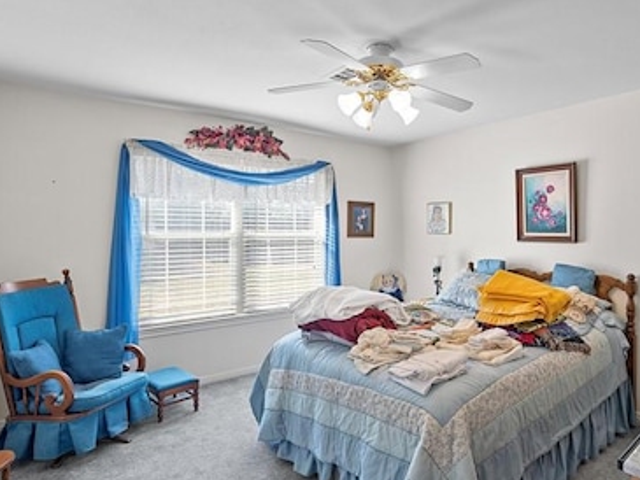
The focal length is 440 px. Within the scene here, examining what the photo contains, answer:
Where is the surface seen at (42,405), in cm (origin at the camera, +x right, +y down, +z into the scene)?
(-158, 98, 307)

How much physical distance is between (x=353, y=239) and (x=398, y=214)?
0.68 meters

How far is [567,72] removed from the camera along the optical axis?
2.65 meters

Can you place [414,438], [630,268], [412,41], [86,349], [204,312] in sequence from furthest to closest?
[204,312] > [86,349] > [630,268] > [412,41] > [414,438]

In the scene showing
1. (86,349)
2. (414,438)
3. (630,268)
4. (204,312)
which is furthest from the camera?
(204,312)

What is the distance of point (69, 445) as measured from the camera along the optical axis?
3.14m

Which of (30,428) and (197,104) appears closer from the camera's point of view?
(30,428)

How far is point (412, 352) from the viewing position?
7.89ft

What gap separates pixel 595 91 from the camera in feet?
9.72

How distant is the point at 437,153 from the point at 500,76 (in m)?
1.91

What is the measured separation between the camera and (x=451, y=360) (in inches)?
84.5

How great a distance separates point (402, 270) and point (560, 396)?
10.2 ft

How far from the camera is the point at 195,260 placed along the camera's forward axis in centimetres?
441

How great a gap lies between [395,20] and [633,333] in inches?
109

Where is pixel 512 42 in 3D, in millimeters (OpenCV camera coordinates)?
(1088, -1108, 2295)

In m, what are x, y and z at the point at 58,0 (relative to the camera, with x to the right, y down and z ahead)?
(-1.15, -1.10, 2.31)

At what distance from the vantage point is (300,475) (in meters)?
2.69

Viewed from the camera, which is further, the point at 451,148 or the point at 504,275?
the point at 451,148

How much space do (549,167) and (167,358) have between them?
3714 mm

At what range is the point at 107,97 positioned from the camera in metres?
3.91

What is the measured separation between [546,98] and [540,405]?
234cm

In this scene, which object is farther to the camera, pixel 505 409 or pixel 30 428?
pixel 30 428

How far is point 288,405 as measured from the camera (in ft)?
9.12
